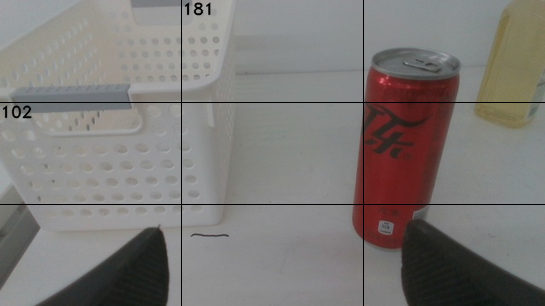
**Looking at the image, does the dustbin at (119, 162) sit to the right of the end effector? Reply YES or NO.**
NO

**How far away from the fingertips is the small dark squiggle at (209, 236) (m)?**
about 0.214 m

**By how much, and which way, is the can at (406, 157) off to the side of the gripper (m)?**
right: 0.082 m

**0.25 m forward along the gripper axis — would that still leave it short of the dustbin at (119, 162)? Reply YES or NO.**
NO

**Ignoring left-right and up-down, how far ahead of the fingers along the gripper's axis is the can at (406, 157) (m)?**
about 0.130 m

